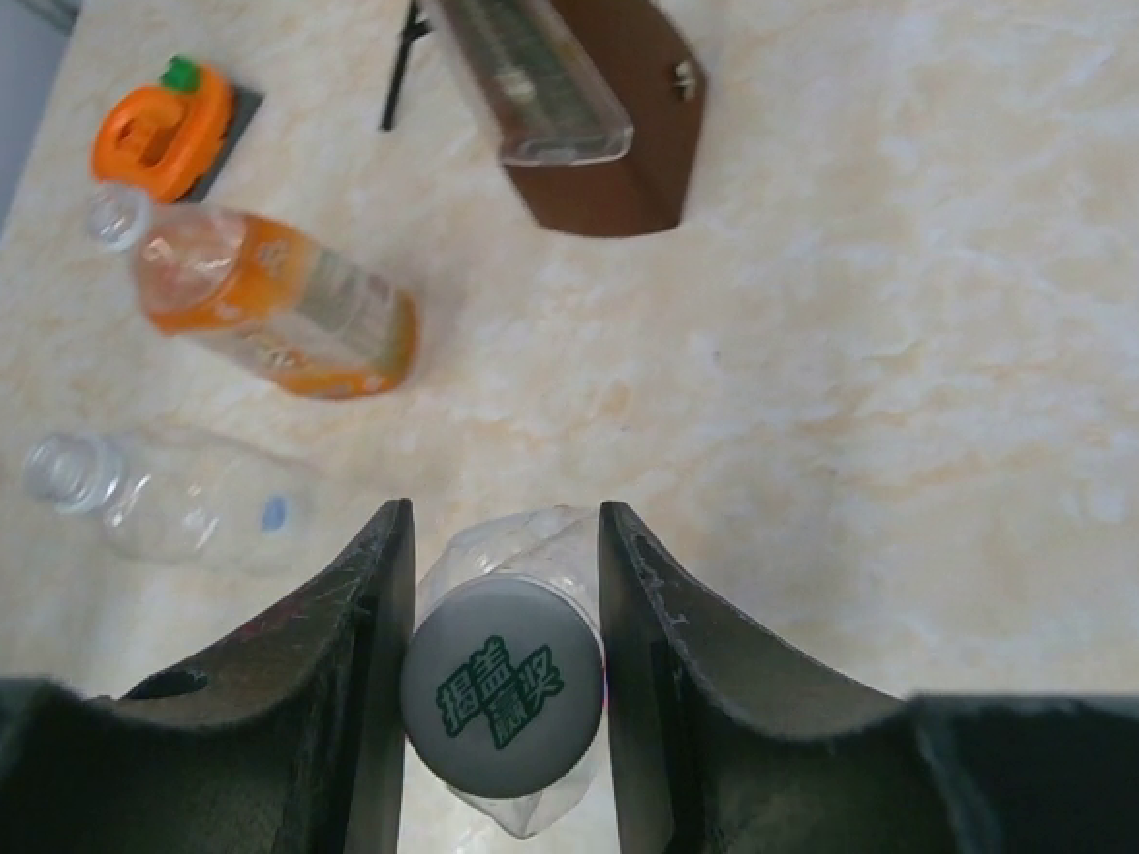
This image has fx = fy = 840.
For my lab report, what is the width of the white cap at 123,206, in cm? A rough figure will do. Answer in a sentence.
Side to side, the width of the white cap at 123,206 is about 3 cm.
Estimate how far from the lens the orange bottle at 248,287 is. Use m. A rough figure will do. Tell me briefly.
The orange bottle at 248,287 sits 0.40 m from the camera.
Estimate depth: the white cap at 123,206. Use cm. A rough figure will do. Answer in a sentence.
Looking through the camera, the white cap at 123,206 is about 38 cm away.
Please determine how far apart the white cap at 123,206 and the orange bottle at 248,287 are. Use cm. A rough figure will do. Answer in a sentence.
The real-world distance between the white cap at 123,206 and the orange bottle at 248,287 is approximately 6 cm.
